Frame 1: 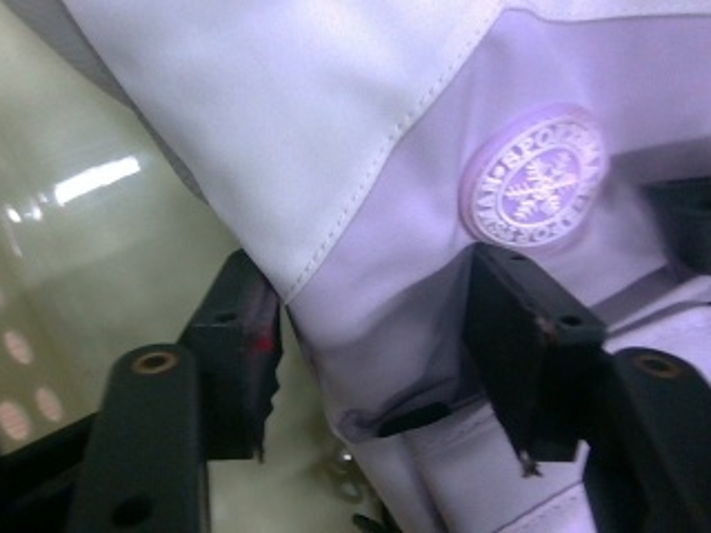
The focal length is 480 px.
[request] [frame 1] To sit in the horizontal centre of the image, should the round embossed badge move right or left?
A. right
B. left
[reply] B.
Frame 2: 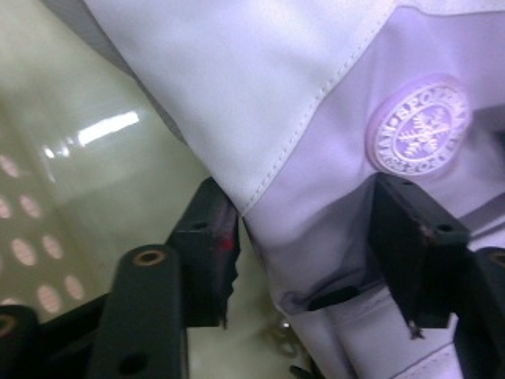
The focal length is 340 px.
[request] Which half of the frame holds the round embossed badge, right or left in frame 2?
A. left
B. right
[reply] B.
